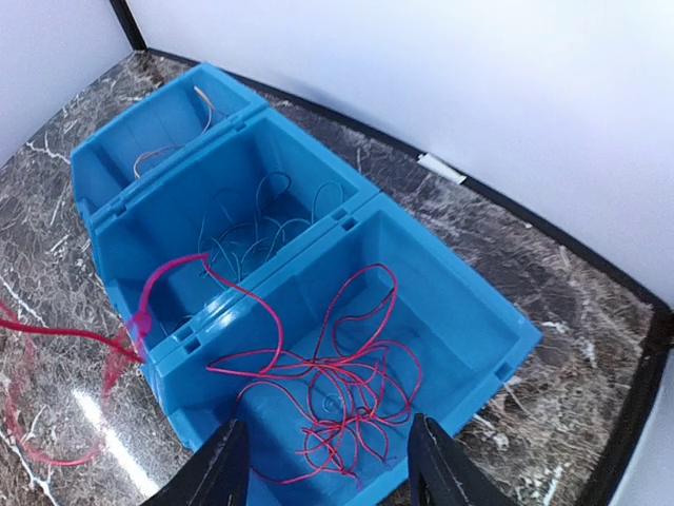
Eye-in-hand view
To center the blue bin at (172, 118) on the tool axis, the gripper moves 19.9 centimeters to the left and 6.6 centimeters up.
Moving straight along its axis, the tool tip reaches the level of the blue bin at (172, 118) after 38.0 centimeters.
